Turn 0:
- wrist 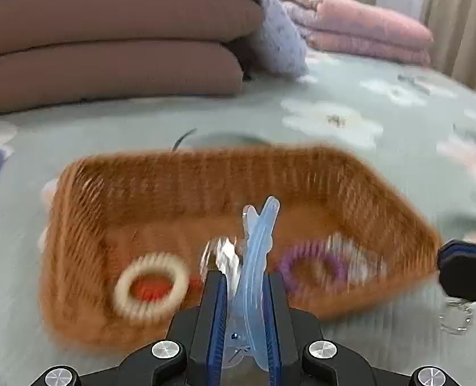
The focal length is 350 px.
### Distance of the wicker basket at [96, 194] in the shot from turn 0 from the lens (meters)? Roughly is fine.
0.29 m

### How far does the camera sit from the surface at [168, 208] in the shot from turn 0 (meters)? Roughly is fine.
0.32 m

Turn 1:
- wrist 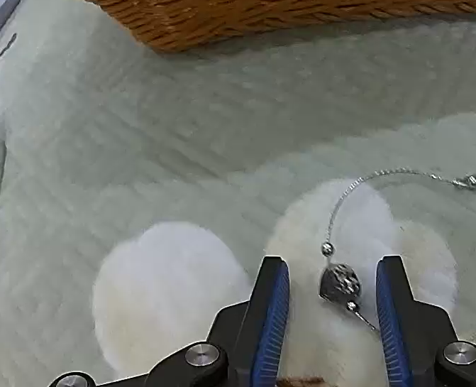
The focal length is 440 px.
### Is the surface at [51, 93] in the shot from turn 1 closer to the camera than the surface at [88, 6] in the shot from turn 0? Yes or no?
yes

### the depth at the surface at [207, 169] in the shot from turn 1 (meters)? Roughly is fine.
0.16 m

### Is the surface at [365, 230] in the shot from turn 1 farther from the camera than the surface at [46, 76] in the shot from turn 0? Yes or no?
no

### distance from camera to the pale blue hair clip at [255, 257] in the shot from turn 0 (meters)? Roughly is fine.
0.14 m

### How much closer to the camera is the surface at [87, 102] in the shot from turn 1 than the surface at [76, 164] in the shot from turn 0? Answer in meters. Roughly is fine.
0.08 m

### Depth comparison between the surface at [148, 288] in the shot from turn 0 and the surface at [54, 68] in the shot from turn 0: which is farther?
the surface at [54, 68] in the shot from turn 0

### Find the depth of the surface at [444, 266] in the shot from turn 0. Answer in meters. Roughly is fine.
0.12 m

